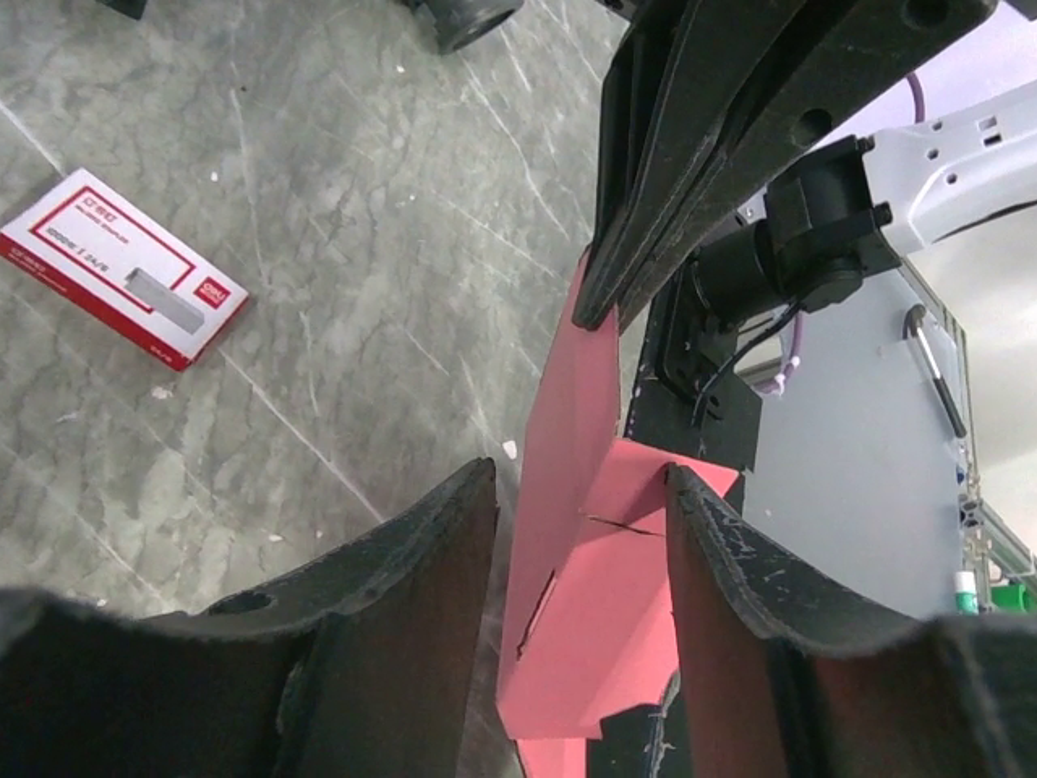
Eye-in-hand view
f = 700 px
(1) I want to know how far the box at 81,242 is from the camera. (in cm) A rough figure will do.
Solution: 24 cm
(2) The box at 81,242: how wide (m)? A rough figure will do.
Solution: 0.04 m
